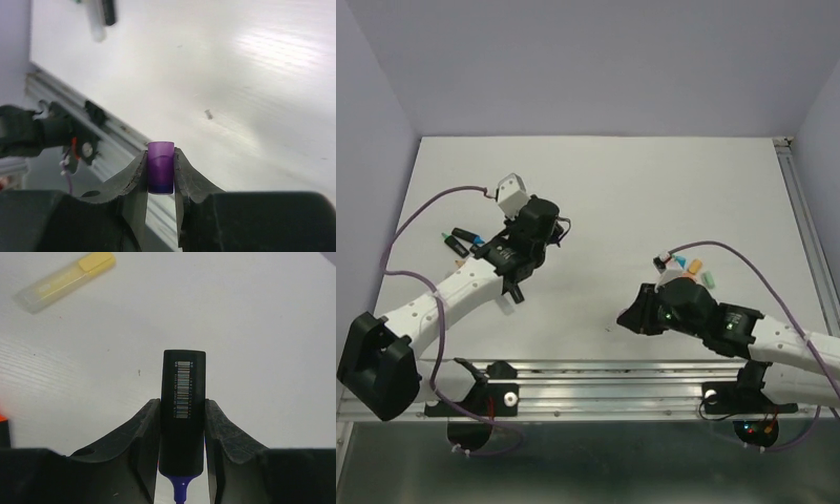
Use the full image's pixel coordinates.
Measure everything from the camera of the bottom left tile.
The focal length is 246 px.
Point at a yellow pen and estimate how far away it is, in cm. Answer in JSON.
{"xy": [66, 279], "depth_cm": 27.0}
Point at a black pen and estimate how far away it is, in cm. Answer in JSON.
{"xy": [184, 384], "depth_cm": 13.9}
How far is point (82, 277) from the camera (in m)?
0.275
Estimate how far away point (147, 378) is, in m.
0.312
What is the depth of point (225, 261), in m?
0.390
